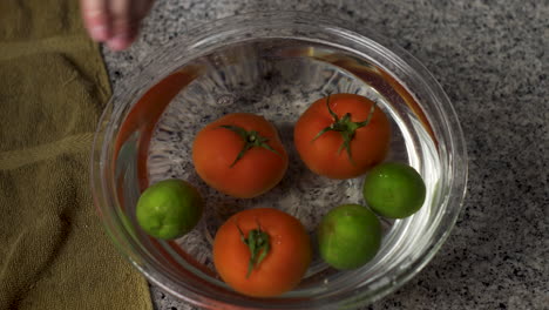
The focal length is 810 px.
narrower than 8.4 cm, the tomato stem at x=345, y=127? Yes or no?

yes

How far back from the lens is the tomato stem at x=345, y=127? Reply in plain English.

59.7 cm or so.

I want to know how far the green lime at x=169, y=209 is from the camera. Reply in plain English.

Maybe 59.0 cm.

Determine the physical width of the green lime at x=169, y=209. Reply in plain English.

Somewhere near 4.9 cm.

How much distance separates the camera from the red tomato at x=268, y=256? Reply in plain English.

It's about 57.9 cm away.

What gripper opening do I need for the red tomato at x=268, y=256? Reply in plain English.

My estimate is 7.0 cm.

